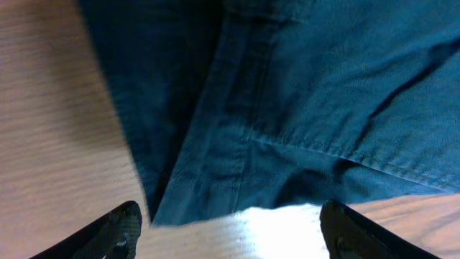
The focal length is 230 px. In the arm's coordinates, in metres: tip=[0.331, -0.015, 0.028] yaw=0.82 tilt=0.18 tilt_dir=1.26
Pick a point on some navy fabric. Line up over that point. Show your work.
Navy fabric: at (286, 97)
Where the gripper would land: (219, 164)
Error right in the picture ≈ 0.037 m
Error up in the picture ≈ 0.037 m
Picture right, in the arm's axes = (cos(yaw), sin(yaw)) = (cos(0.82), sin(0.82)) = (0.682, 0.731)
Picture up, in the arm's axes = (-sin(yaw), cos(yaw)) = (-0.731, 0.682)
Move = error right * picture right + error up * picture up = 0.037 * (0.682, 0.731) + 0.037 * (-0.731, 0.682) = (-0.002, 0.052) m
New position = tip + move = (0.331, -0.015) + (-0.002, 0.052) = (0.329, 0.037) m
Distance to move = sqrt((-0.002)^2 + 0.052^2) = 0.052 m
Lined up before moving (within 0.02 m)? 0.052 >= 0.02, so no
